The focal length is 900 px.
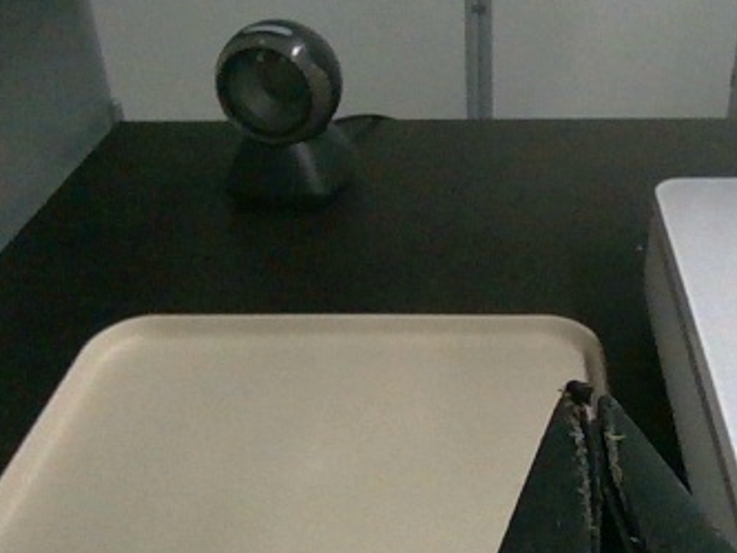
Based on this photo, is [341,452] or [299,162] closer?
[341,452]

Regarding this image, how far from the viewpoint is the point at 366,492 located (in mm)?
443

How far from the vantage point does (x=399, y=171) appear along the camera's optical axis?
72.5 centimetres

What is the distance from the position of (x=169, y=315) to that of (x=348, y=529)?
0.661 feet

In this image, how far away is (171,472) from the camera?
18.53 inches

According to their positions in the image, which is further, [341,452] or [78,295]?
[78,295]

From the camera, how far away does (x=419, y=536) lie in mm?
416

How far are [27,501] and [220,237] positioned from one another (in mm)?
246

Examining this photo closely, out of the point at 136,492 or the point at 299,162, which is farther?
the point at 299,162

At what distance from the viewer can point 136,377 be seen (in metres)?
0.54

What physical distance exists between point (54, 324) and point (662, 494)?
0.56 metres

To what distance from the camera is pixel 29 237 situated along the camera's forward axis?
68.1 cm

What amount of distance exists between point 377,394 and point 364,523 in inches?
3.55

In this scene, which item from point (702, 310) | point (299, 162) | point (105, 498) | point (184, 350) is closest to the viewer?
point (702, 310)

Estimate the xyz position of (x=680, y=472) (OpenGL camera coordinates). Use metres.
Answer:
(0.154, -0.097, -0.426)

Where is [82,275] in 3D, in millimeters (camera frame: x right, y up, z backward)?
(-190, 1, -637)

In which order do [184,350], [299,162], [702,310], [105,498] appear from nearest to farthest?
[702,310]
[105,498]
[184,350]
[299,162]

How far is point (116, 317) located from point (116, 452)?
0.416ft

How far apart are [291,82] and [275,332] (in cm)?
19.9

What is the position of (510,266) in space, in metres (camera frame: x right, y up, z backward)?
(0.096, 0.007, -0.594)

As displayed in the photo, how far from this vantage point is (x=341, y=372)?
0.52 metres

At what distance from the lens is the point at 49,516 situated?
1.488ft

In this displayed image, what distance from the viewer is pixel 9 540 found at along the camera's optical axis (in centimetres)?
44.4
